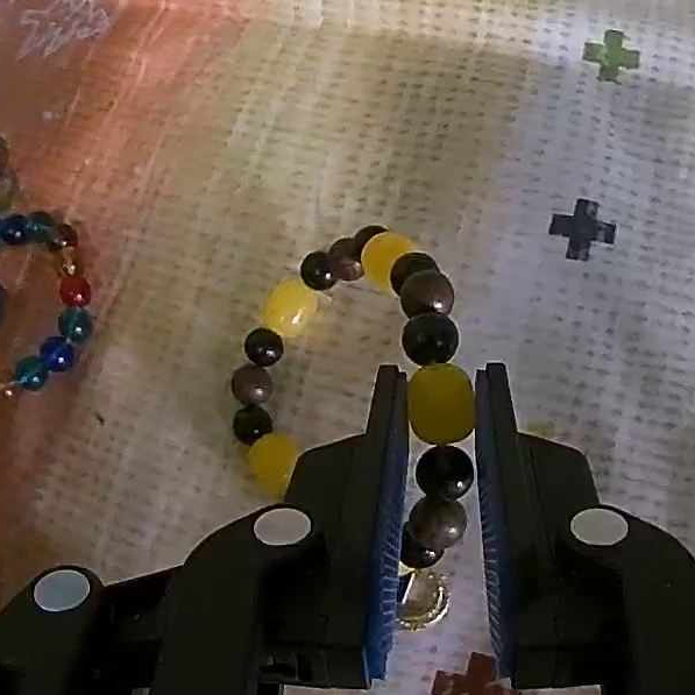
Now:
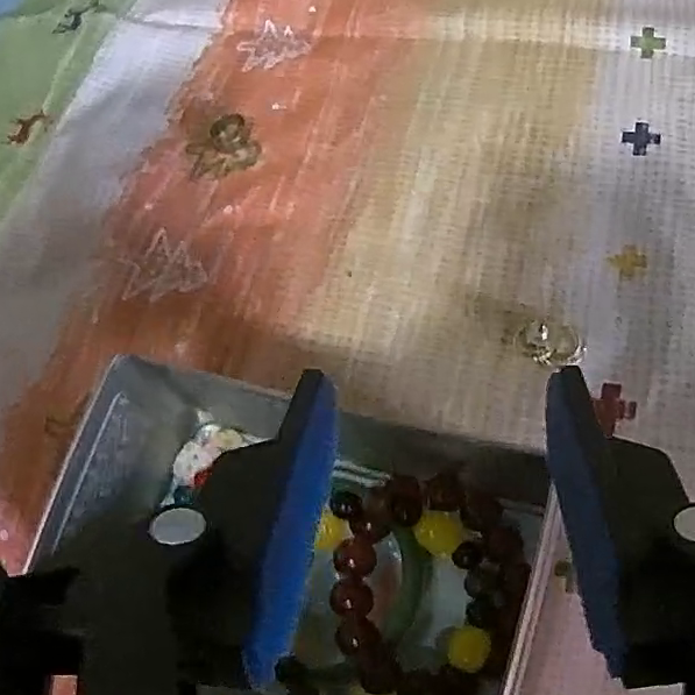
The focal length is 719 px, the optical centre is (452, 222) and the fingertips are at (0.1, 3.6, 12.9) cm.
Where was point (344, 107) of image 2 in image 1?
[130, 130]
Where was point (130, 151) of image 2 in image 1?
out of view
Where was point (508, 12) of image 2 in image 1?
out of view
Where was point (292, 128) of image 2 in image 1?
[59, 156]
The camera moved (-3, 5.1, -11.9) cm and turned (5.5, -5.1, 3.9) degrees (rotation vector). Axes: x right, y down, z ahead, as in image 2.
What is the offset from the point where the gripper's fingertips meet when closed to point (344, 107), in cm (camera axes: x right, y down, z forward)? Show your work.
Same point in image 1: (130, 130)
Lens distortion: too large to triangulate
Depth by eye ≈ 33.2 cm
Right of the camera = (x − centre x) × depth / focal length = (344 − 452) × 33.2 / 719 = -5.0 cm
Down from the camera = (y − centre y) × depth / focal length = (107 − 222) × 33.2 / 719 = -5.3 cm
From the fingertips = (right, down, depth) − fingertips = (-5.0, -5.3, 33.2) − (0.1, 3.6, 12.9) = (-5.1, -8.9, 20.3) cm
Is that point where the fingertips would close? no
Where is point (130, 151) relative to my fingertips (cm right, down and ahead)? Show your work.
Same point in image 1: out of view, so can't triangulate
Depth by eye ≈ 33.0 cm
Right of the camera ≈ -16.0 cm
Down from the camera ≈ -3.5 cm
From the fingertips = (right, down, depth) − fingertips = (-16.0, -3.5, 33.0) − (0.1, 3.6, 12.9) = (-16.1, -7.1, 20.1) cm
Is that point where the fingertips would close? no
